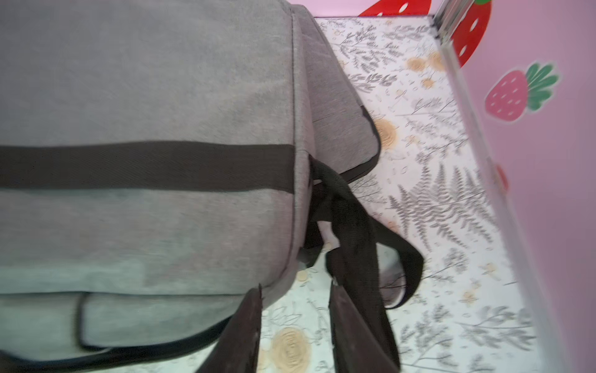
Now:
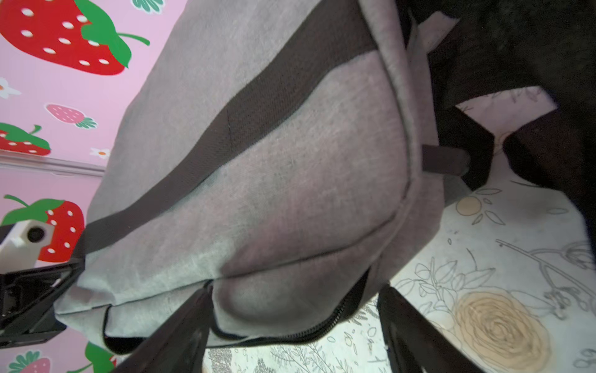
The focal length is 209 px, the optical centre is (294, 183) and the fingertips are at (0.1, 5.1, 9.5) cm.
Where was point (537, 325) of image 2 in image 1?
[308, 348]
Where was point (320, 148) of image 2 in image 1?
[246, 227]
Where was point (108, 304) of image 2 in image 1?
out of view
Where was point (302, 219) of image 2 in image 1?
[219, 269]
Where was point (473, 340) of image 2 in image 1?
[278, 357]
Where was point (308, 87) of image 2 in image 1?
[252, 185]
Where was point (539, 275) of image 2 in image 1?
[317, 321]
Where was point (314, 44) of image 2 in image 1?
[266, 165]
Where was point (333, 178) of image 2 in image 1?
[249, 251]
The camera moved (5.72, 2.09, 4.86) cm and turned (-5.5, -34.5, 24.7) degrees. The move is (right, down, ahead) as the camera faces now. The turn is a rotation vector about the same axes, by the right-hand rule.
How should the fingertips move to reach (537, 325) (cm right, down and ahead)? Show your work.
In image 1: (308, 348)
Lens distortion: small
With the camera's turn undone = (308, 348) rotated by (5.5, 34.5, -24.7) degrees = (545, 316)
Shift in y = 316 - 325 = -9 px, too small to triangulate
Estimated depth ≈ 10.9 cm
Right of the camera ≈ 12.7 cm
Down from the camera ≈ 6.9 cm
From the fingertips = (right, down, depth) - fingertips = (12.7, 6.9, 10.9) - (0.1, 5.1, 9.5) = (12.6, 1.8, 1.4) cm
Between the fingers? no
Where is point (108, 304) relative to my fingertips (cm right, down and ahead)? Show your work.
In image 1: out of view, so can't triangulate
Estimated depth ≈ 17.5 cm
Right of the camera ≈ -15.6 cm
Down from the camera ≈ 9.5 cm
From the fingertips = (right, down, depth) - fingertips = (-15.6, 9.5, 17.5) - (0.1, 5.1, 9.5) = (-15.7, 4.4, 8.0) cm
Between the fingers? no
